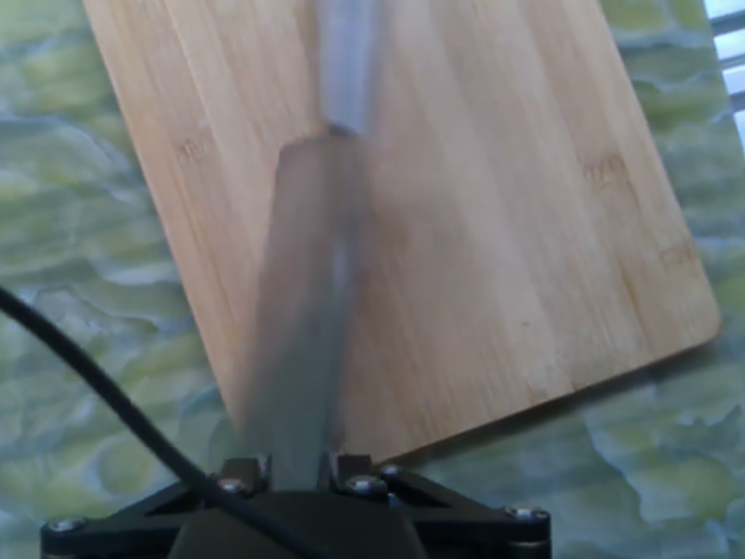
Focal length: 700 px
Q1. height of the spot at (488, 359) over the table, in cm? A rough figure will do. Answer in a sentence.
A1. Its height is 2cm.

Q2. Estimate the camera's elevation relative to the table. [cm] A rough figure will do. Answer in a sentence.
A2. It's 35cm up.

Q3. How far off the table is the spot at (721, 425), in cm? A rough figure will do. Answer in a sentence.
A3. Its height is 0cm.

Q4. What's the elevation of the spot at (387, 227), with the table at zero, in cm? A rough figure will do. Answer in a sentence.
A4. Its height is 2cm.

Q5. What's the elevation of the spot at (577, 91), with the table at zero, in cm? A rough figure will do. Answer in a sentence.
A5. It's 2cm up.

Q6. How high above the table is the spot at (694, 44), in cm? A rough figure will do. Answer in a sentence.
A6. Its height is 0cm.

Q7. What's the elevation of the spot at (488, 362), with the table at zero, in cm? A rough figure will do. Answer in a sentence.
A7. It's 2cm up.

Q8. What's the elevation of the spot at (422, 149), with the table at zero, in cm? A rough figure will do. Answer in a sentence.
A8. Its height is 2cm.

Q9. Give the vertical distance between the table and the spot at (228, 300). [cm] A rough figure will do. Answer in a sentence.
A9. Its height is 2cm.

